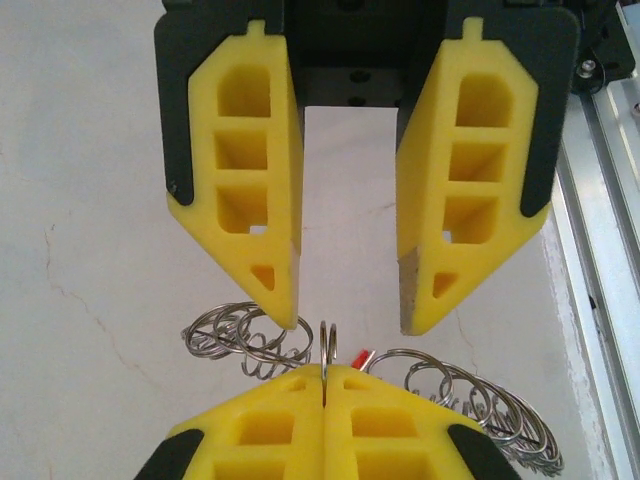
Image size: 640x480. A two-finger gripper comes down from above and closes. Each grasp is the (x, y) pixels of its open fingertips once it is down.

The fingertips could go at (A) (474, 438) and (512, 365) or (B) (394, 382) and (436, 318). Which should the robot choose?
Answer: A

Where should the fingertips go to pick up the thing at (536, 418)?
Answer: [[488, 426], [510, 374]]

